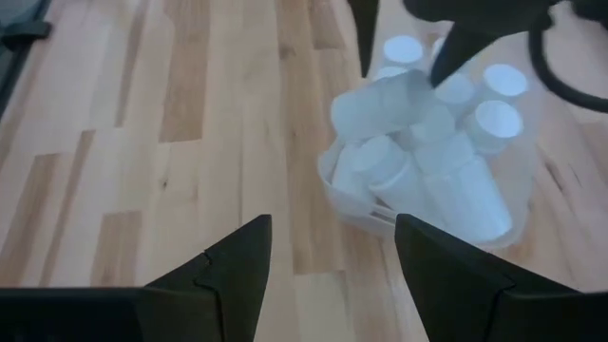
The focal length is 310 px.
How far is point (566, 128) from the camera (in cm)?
31.6
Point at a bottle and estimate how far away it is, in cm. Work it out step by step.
Position in the image: (459, 180)
Edge pixels: (441, 140), (486, 242)
Size in pixels = √((486 − 441)² + (242 − 140)²) = 111 px
Actual size ≈ 7.1 cm
Distance from the camera = focal length × actual size ÷ size in pixels = 310 × 7.1 ÷ 111 = 19.8 cm
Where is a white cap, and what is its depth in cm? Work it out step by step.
Position in the image: (381, 158)
Edge pixels: (363, 177), (394, 143)
Size in pixels = √((394 − 363)² + (177 − 143)²) = 46 px
Actual size ≈ 3.4 cm
Distance from the camera = focal length × actual size ÷ size in pixels = 310 × 3.4 ÷ 46 = 22.9 cm
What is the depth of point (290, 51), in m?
0.378
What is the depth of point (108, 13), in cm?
42.3
